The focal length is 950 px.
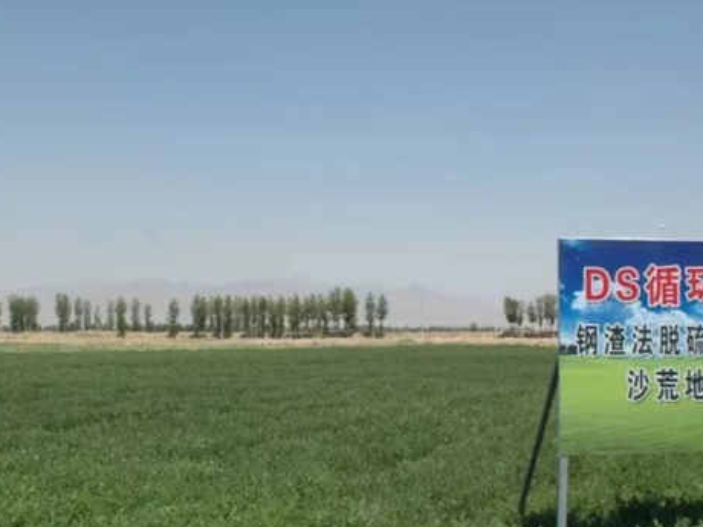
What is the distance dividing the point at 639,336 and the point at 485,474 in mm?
4784

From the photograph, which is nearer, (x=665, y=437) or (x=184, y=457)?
(x=665, y=437)

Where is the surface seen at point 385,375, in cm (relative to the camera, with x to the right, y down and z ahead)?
(148, 484, 4110)

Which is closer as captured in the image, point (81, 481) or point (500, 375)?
point (81, 481)

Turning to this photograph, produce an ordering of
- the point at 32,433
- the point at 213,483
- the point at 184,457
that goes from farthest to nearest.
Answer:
the point at 32,433 > the point at 184,457 > the point at 213,483

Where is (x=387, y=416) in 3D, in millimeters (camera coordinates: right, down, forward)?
(883, 3795, 23532)

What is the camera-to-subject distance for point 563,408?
31.3 feet

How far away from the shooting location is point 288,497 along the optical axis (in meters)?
11.7

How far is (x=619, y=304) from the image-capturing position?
31.7 feet

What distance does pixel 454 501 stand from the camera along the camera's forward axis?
39.0 ft

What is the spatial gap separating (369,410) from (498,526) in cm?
1532

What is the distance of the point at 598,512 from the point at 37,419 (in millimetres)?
16024

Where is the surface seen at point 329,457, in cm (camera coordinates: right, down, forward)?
(-39, 343, 1674)

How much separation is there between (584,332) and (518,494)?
3677 millimetres

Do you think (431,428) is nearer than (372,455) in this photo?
No

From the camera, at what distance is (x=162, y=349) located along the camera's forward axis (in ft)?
244

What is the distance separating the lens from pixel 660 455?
587 inches

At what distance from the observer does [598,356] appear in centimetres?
961

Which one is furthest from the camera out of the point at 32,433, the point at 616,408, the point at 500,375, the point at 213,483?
the point at 500,375

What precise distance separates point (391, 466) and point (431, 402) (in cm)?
1093

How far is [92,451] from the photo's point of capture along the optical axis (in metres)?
16.8

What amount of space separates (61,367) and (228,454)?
30057mm

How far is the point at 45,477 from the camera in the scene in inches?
509
